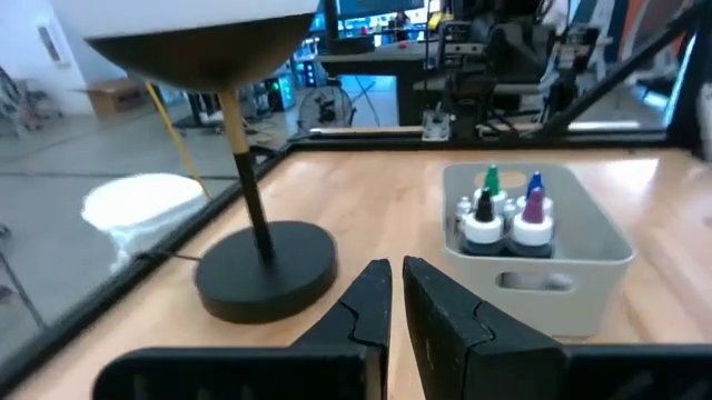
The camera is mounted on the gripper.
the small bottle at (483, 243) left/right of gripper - Right.
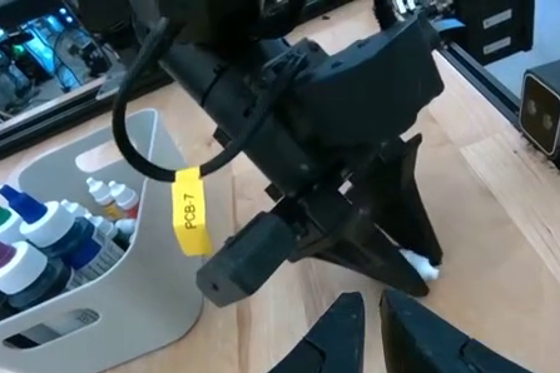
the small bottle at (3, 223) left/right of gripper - Left.
